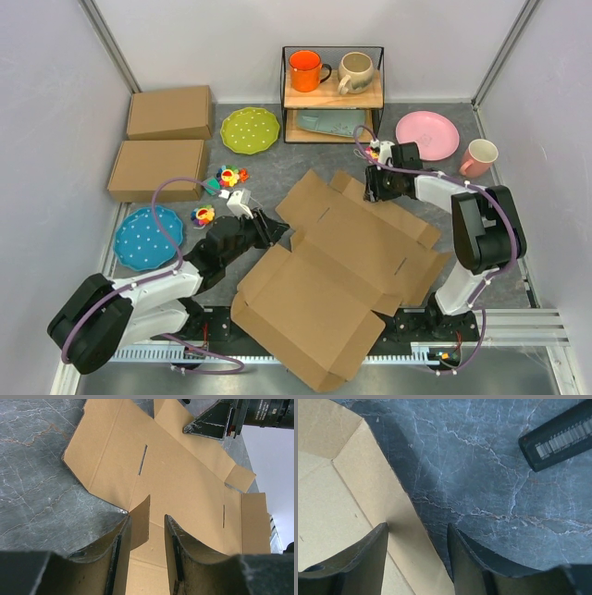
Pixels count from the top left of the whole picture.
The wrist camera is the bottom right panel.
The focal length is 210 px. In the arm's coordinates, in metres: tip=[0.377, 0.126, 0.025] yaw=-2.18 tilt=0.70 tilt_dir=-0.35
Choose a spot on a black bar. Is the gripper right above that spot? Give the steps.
Black bar: pixel (563, 436)
Where the gripper would land: (417, 529)
Error right in the image: about 0.086 m
Error up in the image: about 0.061 m
Image right, in the arm's axes = (cos(yaw), sin(yaw)) = (cos(-2.18), sin(-2.18)) = (-0.572, -0.820)
Image up, in the arm's axes = (-sin(yaw), cos(yaw)) = (0.820, -0.572)
Move = error right * image right + error up * image up = 0.086 * (-0.572, -0.820) + 0.061 * (0.820, -0.572) = (0.001, -0.105) m
New position = tip + move = (0.377, 0.126) + (0.001, -0.105) = (0.378, 0.021) m
Length of the move = sqrt(0.001^2 + (-0.105)^2) = 0.105 m
Lined up (within 0.02 m)? 0.105 >= 0.02, so no
